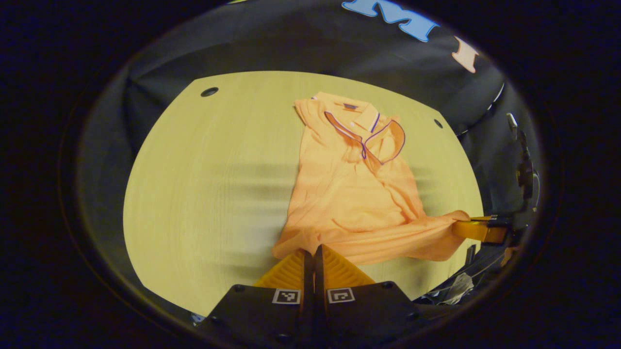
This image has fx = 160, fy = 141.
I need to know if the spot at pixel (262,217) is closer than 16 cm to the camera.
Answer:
no
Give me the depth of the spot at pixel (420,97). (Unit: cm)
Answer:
52 cm
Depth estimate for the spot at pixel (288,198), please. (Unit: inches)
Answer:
9 in
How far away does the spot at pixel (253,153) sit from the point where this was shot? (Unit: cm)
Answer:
26 cm
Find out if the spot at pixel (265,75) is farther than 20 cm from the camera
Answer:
yes
